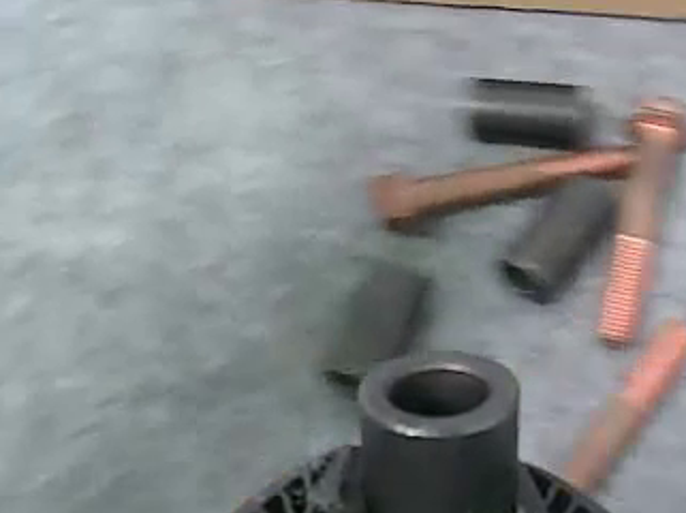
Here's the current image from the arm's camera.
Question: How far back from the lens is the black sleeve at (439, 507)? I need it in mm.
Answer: 109 millimetres

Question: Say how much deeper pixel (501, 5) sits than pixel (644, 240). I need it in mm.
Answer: 61 millimetres

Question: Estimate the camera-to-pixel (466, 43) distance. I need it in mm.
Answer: 312 millimetres

